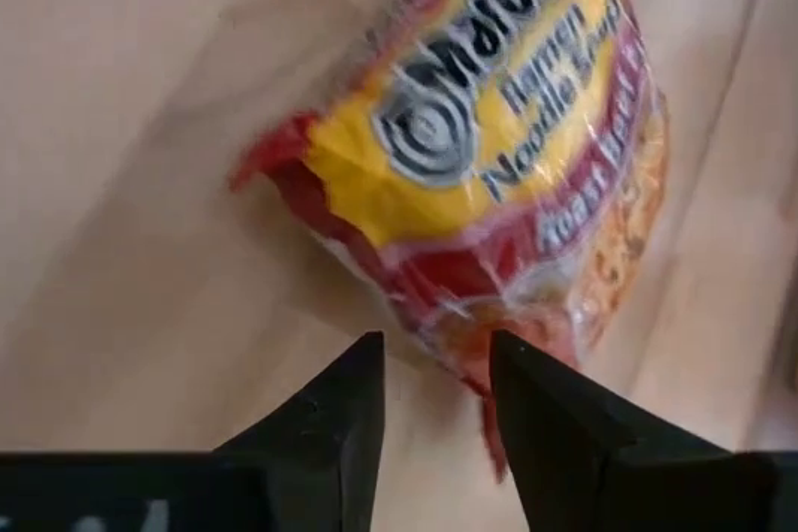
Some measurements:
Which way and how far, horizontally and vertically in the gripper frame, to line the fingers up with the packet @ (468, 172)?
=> The gripper should go 0.4 centimeters to the right and 3.8 centimeters up.
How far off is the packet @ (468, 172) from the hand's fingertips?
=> About 3.9 centimeters straight-line.
